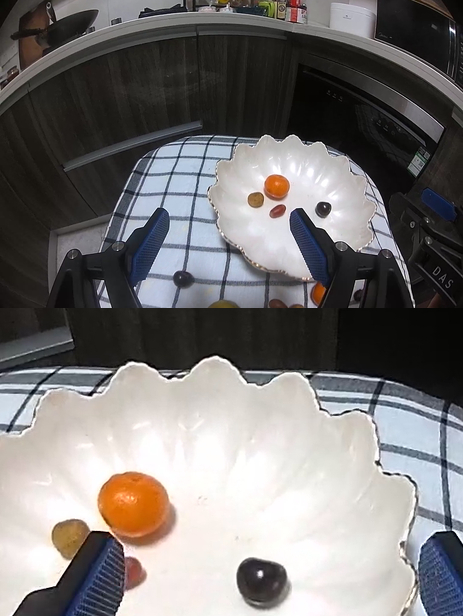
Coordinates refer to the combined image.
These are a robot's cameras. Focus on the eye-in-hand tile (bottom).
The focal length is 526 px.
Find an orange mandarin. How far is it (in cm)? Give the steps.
Location: (134, 506)
Edge pixels: (108, 479), (160, 532)
Size in pixels = √((160 − 108)² + (532 − 479)²) = 74 px
Actual size ≈ 4.8 cm
Depth = focal length × actual size ÷ size in pixels = 526 × 4.8 ÷ 74 = 34.1 cm
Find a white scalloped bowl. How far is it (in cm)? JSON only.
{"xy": [290, 424], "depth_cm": 35.9}
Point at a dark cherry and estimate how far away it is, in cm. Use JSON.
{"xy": [262, 583], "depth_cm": 28.2}
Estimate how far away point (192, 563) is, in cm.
31.7
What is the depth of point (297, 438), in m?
0.355
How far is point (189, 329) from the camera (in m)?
0.770
